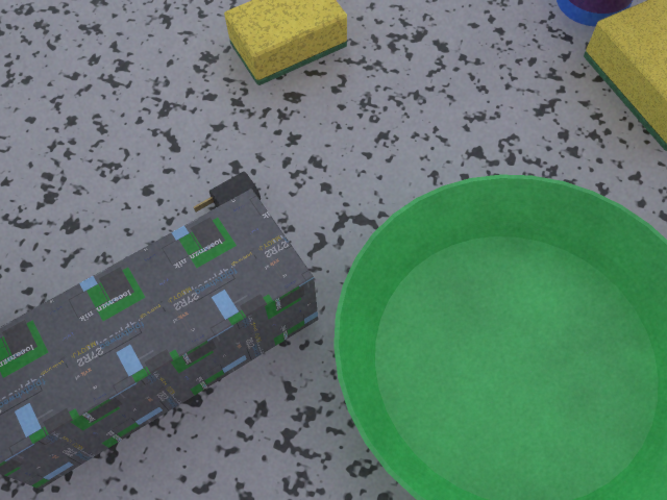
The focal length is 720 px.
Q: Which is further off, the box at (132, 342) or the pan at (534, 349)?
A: The pan.
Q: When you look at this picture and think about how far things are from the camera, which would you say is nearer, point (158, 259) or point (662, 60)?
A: Point (158, 259).
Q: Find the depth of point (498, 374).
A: Roughly 48 centimetres.
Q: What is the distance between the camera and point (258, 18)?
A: Roughly 58 centimetres.
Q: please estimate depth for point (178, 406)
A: Roughly 48 centimetres.
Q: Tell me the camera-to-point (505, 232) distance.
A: Roughly 52 centimetres.
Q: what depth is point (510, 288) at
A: Roughly 51 centimetres.
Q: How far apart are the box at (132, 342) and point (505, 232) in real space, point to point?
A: Roughly 27 centimetres.
